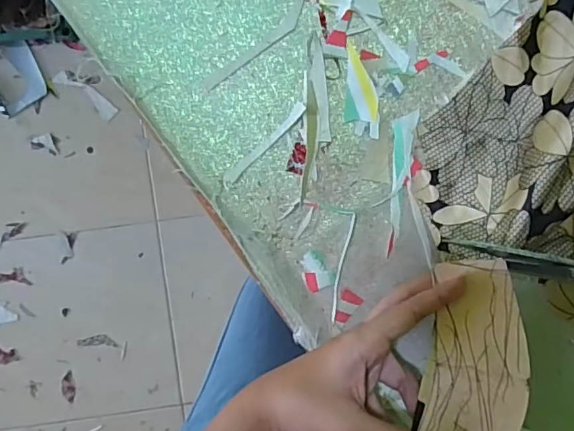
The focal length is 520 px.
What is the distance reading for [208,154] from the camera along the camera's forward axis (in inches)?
14.48

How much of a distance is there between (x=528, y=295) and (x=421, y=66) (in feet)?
0.607

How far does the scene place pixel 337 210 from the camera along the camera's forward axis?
1.221 ft

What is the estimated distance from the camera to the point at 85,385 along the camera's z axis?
47.17 inches

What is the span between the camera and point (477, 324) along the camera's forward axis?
1.059 ft

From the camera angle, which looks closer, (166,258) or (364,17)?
(364,17)

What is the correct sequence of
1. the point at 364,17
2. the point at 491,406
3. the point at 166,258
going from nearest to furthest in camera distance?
the point at 491,406 → the point at 364,17 → the point at 166,258

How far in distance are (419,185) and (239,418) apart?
0.190 metres

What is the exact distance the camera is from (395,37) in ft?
1.148

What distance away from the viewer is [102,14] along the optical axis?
0.358 m

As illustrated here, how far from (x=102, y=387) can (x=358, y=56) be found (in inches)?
41.90

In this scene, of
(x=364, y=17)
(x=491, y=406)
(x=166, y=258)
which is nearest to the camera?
(x=491, y=406)

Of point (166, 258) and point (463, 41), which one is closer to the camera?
point (463, 41)

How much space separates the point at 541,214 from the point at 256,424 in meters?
0.219

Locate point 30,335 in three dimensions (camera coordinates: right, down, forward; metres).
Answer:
(-0.547, 0.251, 1.192)

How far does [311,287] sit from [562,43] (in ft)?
0.813

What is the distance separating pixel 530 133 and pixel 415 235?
4.21 inches

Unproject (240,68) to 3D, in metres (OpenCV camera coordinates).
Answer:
(-0.032, -0.106, 0.362)

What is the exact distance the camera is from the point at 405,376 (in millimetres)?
338

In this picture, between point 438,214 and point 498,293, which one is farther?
point 438,214

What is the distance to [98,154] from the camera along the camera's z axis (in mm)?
1129

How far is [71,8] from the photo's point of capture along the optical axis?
35.8 centimetres

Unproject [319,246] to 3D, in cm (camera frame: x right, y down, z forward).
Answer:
(2.5, 2.1, 37.6)
